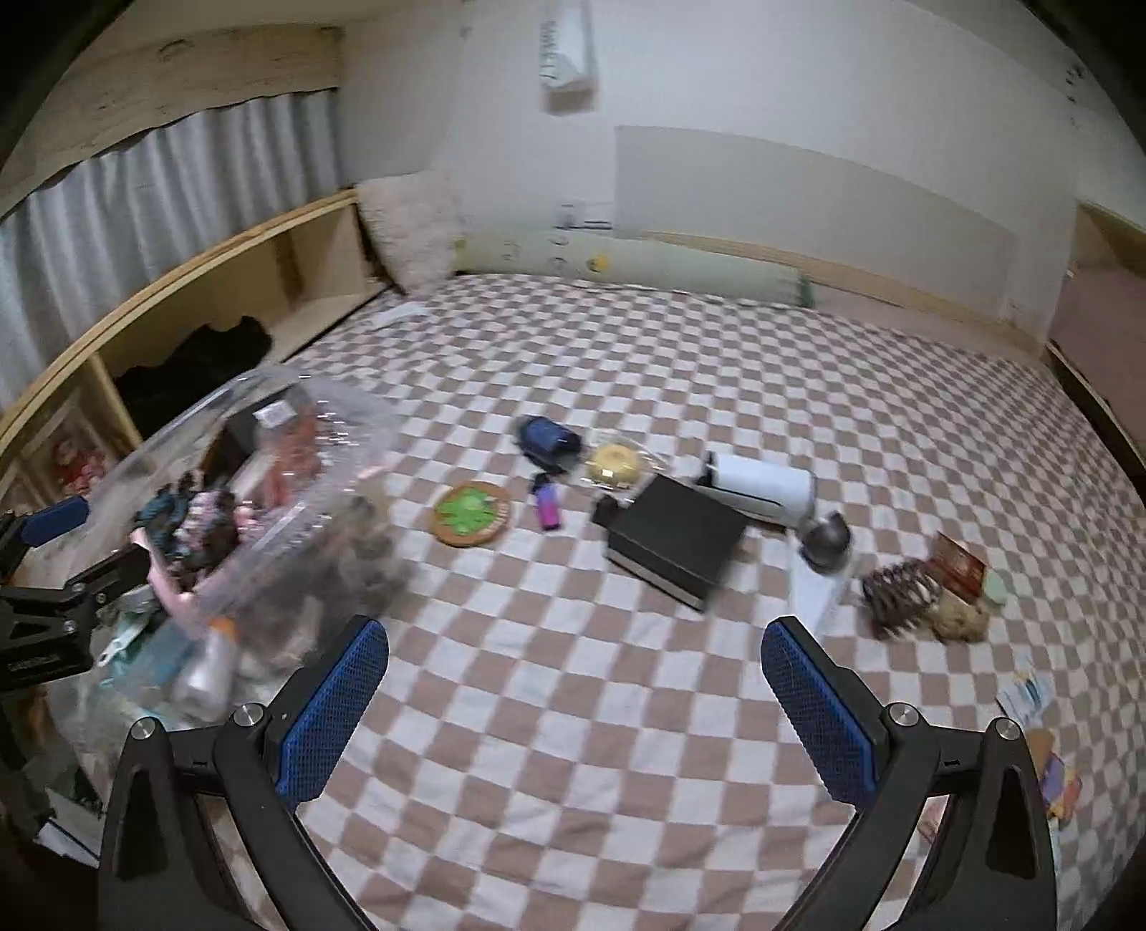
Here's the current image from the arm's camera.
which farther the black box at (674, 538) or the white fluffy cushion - the white fluffy cushion
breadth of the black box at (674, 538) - 4.4 inches
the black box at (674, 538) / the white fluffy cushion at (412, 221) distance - 38.2 inches
